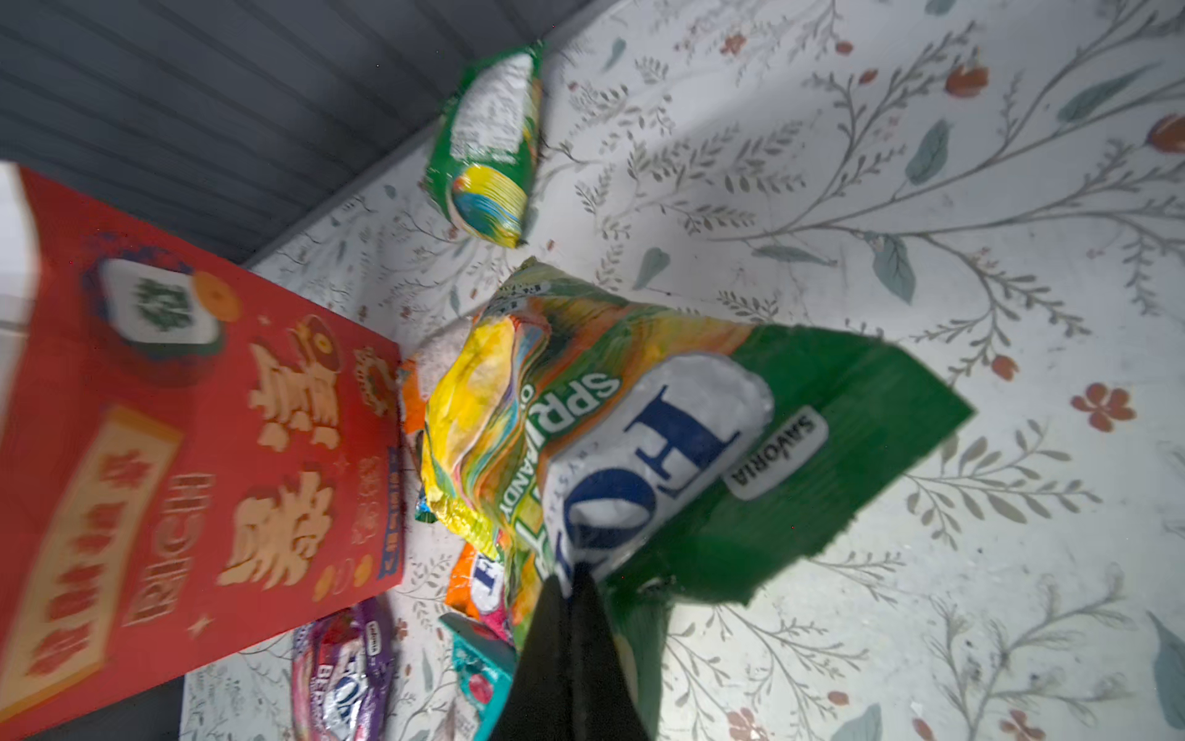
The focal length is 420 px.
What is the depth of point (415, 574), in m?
0.362
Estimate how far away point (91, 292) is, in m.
0.169
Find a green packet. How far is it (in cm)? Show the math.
Position in the image: (483, 160)
Edges: (443, 126), (537, 147)
Span in pixels = sqrt((537 - 443)^2 + (147 - 126)^2) = 96 px
Actual span: about 7.9 cm
Distance = focal length * actual span / span in pixels = 420 * 7.9 / 96 = 34.6 cm
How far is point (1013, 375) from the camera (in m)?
0.181
